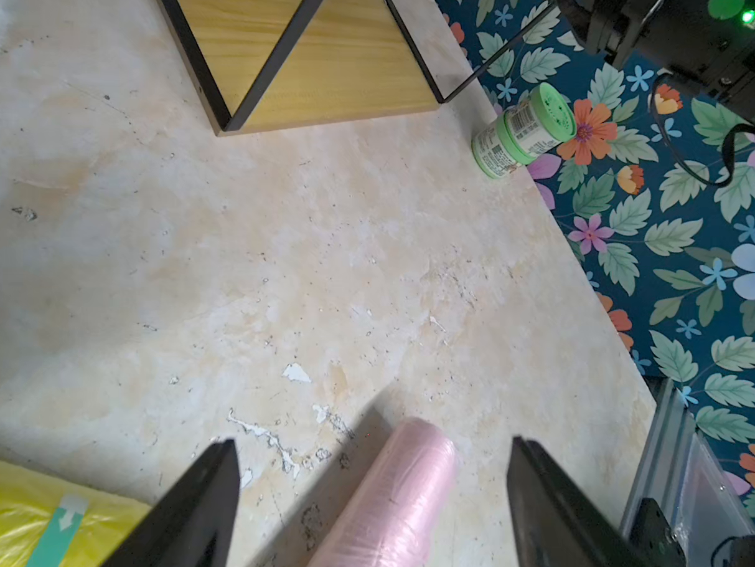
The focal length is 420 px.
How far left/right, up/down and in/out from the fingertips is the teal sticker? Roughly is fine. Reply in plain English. The gripper-frame move from the fingertips to the teal sticker is 12 cm left, 8 cm down and 3 cm forward.
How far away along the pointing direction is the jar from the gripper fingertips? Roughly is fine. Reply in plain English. Along the gripper's pointing direction, the jar lies ahead of the fingertips by 42 cm.
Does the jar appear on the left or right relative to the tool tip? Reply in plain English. Relative to the end effector, the jar falls on the right.
